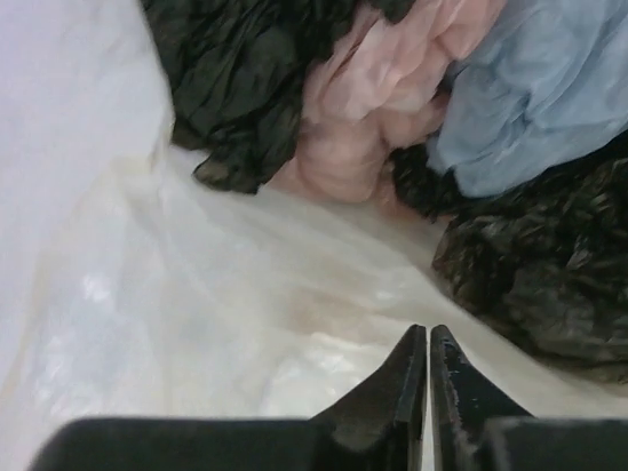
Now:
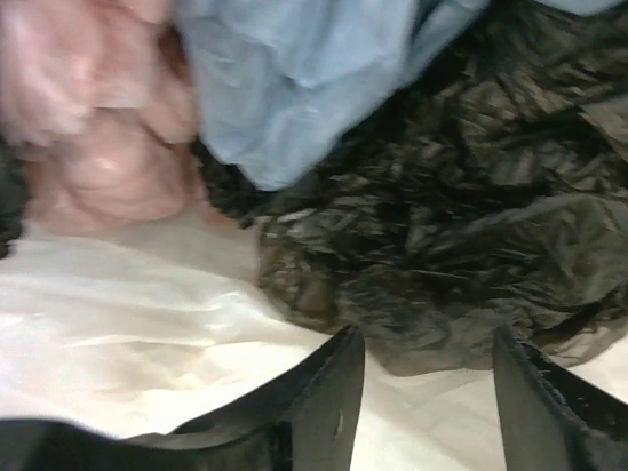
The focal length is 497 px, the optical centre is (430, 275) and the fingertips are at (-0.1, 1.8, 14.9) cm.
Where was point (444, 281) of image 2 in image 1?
[595, 291]
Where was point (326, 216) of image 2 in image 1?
[518, 223]
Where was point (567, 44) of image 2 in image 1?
out of view
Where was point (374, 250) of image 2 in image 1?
[540, 260]
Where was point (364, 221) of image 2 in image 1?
[543, 235]
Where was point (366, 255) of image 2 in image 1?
[532, 262]
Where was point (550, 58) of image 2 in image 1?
out of view
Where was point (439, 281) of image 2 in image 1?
[591, 291]
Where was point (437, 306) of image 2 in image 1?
[585, 310]
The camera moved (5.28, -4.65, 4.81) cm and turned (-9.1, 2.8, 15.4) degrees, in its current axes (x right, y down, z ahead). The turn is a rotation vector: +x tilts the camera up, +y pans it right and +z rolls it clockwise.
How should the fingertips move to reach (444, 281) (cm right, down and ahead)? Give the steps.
Match in image 1: (595, 291)
Lens distortion: small
Corrected for the turn = (595, 291) rotated by (9.1, -2.8, -15.4) degrees = (559, 172)
Disparity in x = 559 - 444 = 115 px
Pixels from centre = 559 - 430 = 129 px
Depth = (focal length * move right - pixels from centre * move ahead) / disparity = (497 * 5.28 - 129 * 4.81) / 115 = (2624.16 - 620.49) / 115 = 2003.67 / 115 = 17.4 cm
Right of the camera = (x - centre x) * depth / focal length = (444 - 430) * 17.4 / 497 = 0.5 cm
Down from the camera = (y - centre y) * depth / focal length = (281 - 275) * 17.4 / 497 = 0.2 cm
Offset = (right, down, depth) - fingertips = (0.5, 0.2, 17.4) - (-0.1, 1.8, 14.9) = (0.6, -1.6, 2.5) cm
Between the fingers? no
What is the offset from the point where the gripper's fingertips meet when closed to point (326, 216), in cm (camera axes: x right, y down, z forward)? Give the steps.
Match in image 1: (518, 223)
Lens distortion: small
Corrected for the turn = (518, 223) rotated by (9.1, -2.8, -15.4) degrees = (468, 124)
Disparity in x = 468 - 326 = 142 px
Pixels from centre = 468 - 430 = 38 px
Depth = (focal length * move right - pixels from centre * move ahead) / disparity = (497 * 5.28 - 38 * 4.81) / 142 = (2624.16 - 182.78) / 142 = 2441.38 / 142 = 17.2 cm
Right of the camera = (x - centre x) * depth / focal length = (326 - 430) * 17.2 / 497 = -3.6 cm
Down from the camera = (y - centre y) * depth / focal length = (216 - 275) * 17.2 / 497 = -2.0 cm
Offset = (right, down, depth) - fingertips = (-3.6, -2.0, 17.2) - (-0.1, 1.8, 14.9) = (-3.5, -3.8, 2.3) cm
Between the fingers? no
